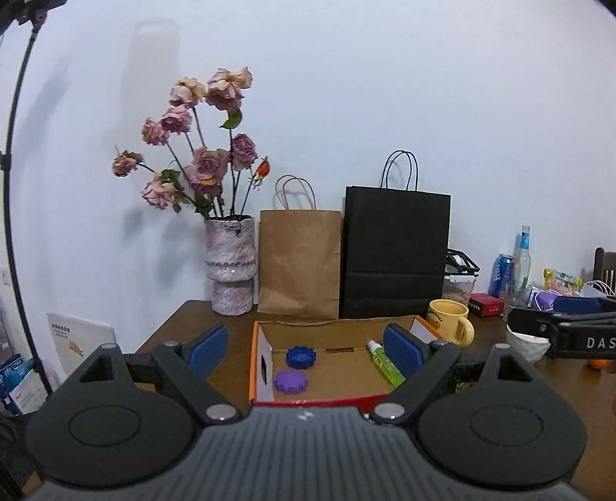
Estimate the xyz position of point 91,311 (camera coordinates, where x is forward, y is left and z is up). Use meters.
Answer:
(0.834, 0.801, -0.203)

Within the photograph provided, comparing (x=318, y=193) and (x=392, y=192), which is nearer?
(x=392, y=192)

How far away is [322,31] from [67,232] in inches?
42.21

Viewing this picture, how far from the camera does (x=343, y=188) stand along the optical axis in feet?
2.408

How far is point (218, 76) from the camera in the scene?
1.293ft

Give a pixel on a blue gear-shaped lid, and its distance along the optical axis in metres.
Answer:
[301,357], 0.494 metres

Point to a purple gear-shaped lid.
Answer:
[291, 381]

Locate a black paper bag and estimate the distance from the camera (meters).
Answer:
(396, 254), 0.655 meters

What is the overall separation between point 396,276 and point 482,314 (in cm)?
30.3

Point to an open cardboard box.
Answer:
(265, 338)

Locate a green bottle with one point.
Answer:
(384, 362)

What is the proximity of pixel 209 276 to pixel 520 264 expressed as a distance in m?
0.904

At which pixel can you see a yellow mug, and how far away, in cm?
(450, 319), 55.1 cm

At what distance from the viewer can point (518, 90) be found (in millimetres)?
639

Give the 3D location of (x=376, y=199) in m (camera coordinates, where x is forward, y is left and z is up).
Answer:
(0.636, -0.160, 0.131)

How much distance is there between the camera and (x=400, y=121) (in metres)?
0.689

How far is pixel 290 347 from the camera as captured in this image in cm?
53.9

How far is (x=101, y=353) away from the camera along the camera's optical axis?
0.077 metres

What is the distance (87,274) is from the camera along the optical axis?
2.632 ft

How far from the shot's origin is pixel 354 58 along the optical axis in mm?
651

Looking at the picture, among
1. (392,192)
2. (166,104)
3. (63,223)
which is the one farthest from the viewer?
(63,223)

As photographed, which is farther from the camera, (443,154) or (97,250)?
(97,250)

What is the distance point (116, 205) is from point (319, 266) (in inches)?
25.87
